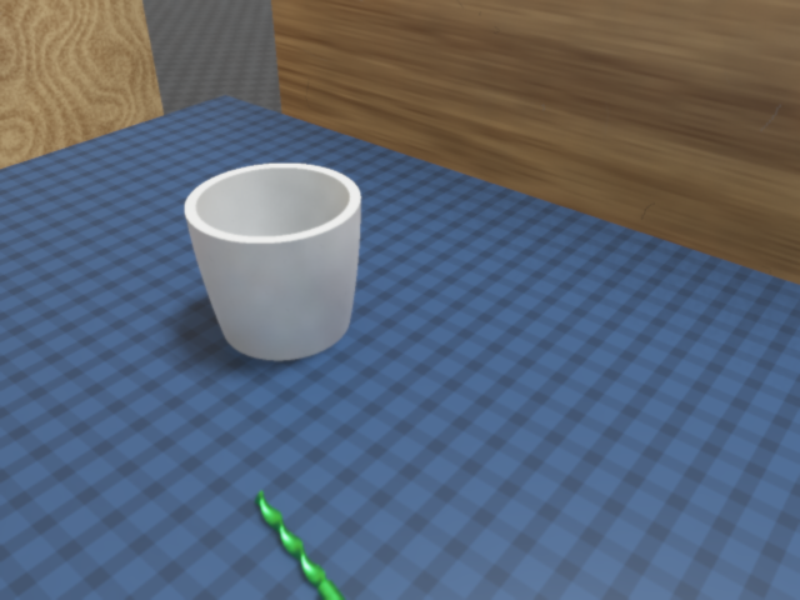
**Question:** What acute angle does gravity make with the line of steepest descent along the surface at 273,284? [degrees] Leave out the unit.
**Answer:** 5

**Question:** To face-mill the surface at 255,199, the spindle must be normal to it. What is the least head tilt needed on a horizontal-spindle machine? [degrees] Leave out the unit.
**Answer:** 3

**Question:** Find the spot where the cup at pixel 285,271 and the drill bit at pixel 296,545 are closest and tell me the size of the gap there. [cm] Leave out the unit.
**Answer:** 6.0

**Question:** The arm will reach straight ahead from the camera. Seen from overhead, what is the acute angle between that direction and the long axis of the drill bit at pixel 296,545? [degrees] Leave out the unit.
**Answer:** 36

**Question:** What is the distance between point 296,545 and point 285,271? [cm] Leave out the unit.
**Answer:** 8.4

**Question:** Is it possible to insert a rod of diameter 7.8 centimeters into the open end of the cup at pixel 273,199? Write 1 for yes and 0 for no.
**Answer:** 0

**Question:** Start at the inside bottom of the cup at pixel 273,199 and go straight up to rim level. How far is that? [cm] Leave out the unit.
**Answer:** 4.6

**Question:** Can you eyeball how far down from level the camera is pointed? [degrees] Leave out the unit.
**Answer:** 35

